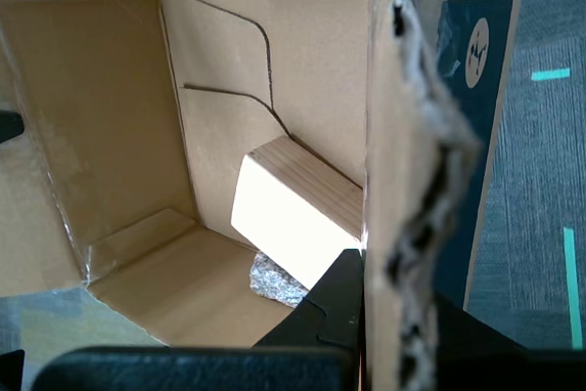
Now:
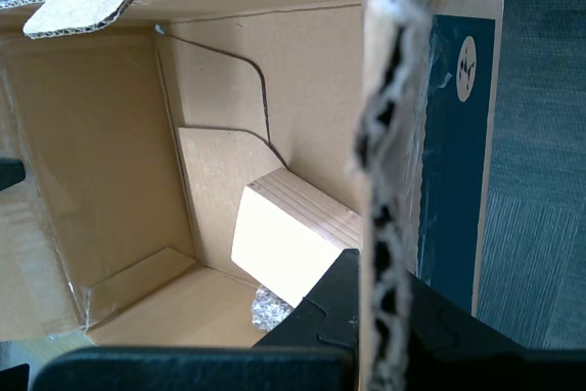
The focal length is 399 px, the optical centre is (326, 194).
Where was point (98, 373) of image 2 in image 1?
on the gripper
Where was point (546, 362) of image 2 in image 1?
on the gripper
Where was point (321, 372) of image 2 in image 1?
on the gripper
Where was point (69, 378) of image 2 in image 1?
on the gripper
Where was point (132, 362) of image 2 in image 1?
on the gripper
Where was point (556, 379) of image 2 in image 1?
on the gripper
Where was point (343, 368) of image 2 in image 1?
on the gripper
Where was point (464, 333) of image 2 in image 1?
on the gripper
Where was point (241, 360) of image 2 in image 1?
on the gripper
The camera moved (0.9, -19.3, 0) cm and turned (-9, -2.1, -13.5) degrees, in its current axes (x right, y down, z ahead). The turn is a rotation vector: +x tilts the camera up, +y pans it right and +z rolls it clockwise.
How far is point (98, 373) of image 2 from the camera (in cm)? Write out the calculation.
Match in image 1: it moves with the camera, so can't triangulate
Depth by eye ≈ 3.4 cm
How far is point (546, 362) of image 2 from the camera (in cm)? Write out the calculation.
Match in image 1: it moves with the camera, so can't triangulate
Depth by eye ≈ 3.4 cm
